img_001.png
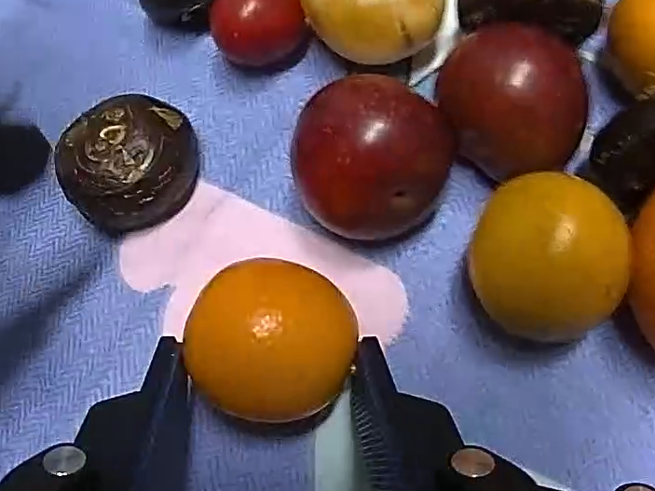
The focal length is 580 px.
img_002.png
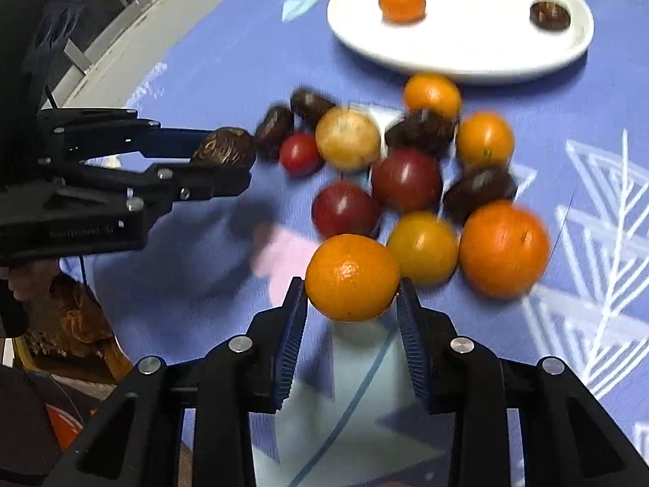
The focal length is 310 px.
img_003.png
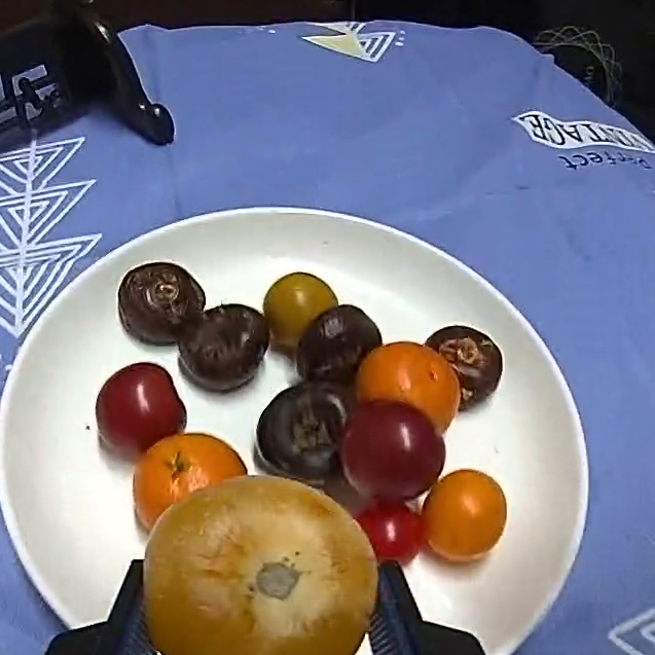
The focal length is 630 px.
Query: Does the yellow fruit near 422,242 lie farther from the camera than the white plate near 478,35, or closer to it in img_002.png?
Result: closer
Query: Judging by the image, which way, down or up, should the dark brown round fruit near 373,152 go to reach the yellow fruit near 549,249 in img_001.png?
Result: down
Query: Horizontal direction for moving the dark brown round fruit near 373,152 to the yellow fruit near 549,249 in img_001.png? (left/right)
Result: right
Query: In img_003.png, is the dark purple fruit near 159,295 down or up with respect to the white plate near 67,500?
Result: up
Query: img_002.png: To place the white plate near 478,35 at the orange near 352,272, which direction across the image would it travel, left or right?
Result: left
